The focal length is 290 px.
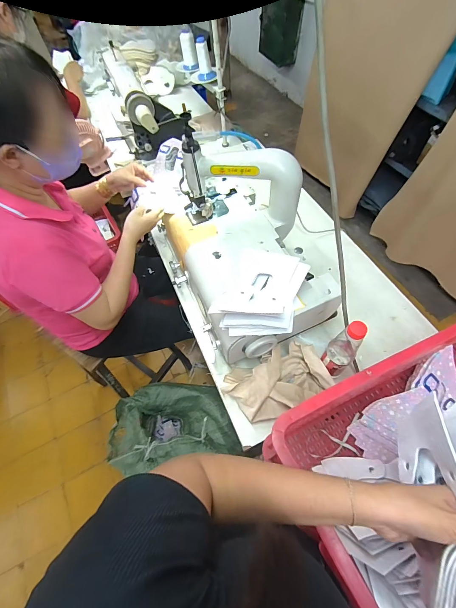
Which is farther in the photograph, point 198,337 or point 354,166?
point 354,166

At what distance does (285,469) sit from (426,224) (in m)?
1.496

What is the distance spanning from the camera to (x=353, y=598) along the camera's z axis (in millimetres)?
331

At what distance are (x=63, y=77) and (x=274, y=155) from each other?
1.320 meters

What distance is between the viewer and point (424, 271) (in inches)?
60.03

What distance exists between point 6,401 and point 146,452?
3.391ft

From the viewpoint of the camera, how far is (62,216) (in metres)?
0.586

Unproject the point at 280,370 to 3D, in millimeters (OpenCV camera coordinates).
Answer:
(117, 147, 642)

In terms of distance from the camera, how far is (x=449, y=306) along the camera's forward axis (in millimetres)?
1494

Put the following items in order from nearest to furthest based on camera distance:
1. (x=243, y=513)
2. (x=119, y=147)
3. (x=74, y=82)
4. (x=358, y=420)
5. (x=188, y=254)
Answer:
(x=243, y=513)
(x=358, y=420)
(x=188, y=254)
(x=119, y=147)
(x=74, y=82)

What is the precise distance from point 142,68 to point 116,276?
1352 millimetres

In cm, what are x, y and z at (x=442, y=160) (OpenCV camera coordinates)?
(89.5, -59.9, 120.4)

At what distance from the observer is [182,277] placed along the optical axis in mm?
750

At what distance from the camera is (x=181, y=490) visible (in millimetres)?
249

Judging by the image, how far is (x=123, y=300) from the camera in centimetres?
69.5

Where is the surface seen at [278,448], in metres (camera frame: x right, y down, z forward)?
(0.073, 0.206, 0.413)

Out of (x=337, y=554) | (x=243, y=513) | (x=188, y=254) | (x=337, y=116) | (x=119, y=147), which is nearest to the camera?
(x=243, y=513)

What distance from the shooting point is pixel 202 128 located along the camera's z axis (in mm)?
1212

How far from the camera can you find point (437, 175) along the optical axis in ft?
4.071

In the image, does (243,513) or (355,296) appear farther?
(355,296)

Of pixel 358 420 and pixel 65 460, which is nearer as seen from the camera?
pixel 358 420

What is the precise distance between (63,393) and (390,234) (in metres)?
1.905

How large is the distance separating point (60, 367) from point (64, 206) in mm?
1118
